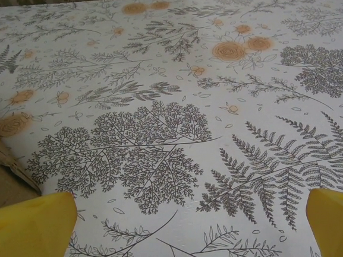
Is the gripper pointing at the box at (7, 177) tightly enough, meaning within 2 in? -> No
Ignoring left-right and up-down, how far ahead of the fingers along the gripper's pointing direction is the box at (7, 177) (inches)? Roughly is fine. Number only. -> 2
